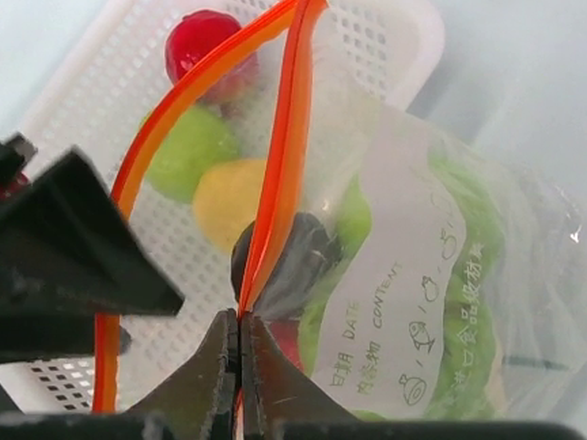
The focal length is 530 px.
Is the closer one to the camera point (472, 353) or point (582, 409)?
point (472, 353)

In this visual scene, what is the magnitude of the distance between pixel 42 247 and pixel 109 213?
3.4cm

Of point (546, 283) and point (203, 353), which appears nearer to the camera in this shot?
point (203, 353)

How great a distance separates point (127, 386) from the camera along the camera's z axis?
1.290ft

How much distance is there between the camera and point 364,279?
216 mm

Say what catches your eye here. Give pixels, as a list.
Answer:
- zipper (287, 121)

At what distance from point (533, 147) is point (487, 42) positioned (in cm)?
9.5

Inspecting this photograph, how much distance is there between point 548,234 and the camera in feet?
1.177

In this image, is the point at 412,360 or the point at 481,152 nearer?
the point at 412,360

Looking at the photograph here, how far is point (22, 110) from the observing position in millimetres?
576

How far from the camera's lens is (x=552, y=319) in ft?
1.121

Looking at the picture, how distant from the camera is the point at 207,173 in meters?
0.388

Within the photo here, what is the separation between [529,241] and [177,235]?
0.263 m

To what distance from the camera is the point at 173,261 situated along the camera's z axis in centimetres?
43.4

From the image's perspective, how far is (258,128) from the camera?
443 mm

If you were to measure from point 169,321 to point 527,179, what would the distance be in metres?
0.281

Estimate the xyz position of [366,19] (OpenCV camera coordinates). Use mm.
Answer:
(45, -129, 356)

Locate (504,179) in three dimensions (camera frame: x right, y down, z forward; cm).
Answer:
(13.8, -2.6, 36.7)
